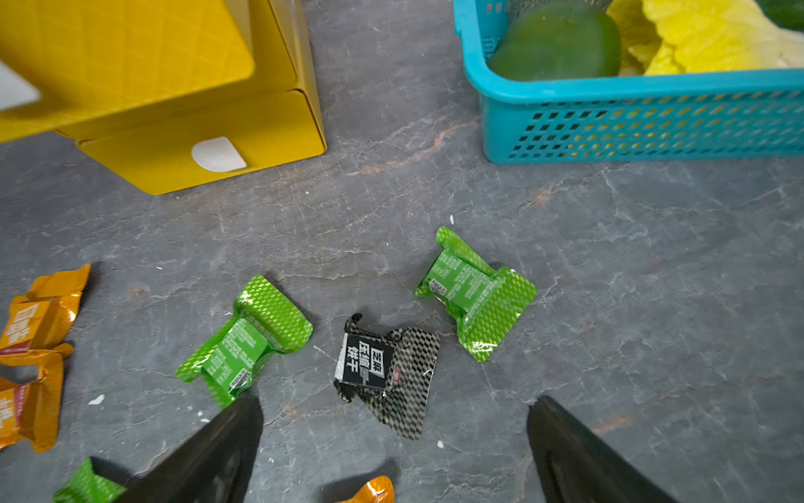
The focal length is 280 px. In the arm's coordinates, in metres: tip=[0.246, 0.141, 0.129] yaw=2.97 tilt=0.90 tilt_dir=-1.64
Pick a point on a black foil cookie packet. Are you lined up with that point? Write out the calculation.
Black foil cookie packet: pixel (382, 369)
Where the gripper would land if lowered straight down: (415, 399)
Offset right in the picture: about -0.022 m
Offset up in the picture: about 0.017 m
Picture right, in the arm's axes = (cos(yaw), sin(yaw)) = (cos(2.97), sin(2.97)) = (-0.985, 0.171)
Picture up, in the arm's axes = (-sin(yaw), cos(yaw)) = (-0.171, -0.985)
Move = offset right * picture right + offset up * picture up = -0.022 * (-0.985, 0.171) + 0.017 * (-0.171, -0.985) = (0.019, -0.021) m
Goal = tip + move = (0.246, 0.141) + (0.019, -0.021) = (0.265, 0.120) m
Length of the move = sqrt(0.019^2 + (-0.021)^2) = 0.028 m
Lined up (within 0.02 m)? 0.028 >= 0.02, so no
